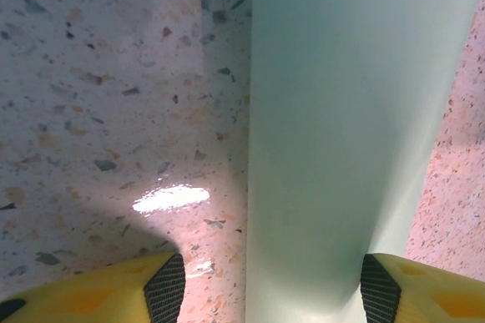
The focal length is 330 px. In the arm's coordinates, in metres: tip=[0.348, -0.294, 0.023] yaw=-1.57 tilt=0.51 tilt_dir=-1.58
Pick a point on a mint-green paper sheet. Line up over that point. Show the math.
Mint-green paper sheet: at (361, 28)
Where the gripper would land: (263, 255)
Offset right in the picture ≈ 0.026 m
Offset up in the picture ≈ 0.063 m
Picture right, in the arm's axes = (cos(yaw), sin(yaw)) = (cos(-1.57), sin(-1.57)) = (0.001, -1.000)
Picture up, in the arm's axes = (-sin(yaw), cos(yaw)) = (1.000, 0.001)
Move = offset right × picture right + offset up × picture up = 0.026 × (0.001, -1.000) + 0.063 × (1.000, 0.001) = (0.063, -0.026) m
Target = tip + move = (0.348, -0.294) + (0.063, -0.026) = (0.411, -0.320) m
Length of the move = √(0.063² + (-0.026)²) = 0.068 m
Lined up before the move (within 0.02 m)? 0.068 ≥ 0.02, so no
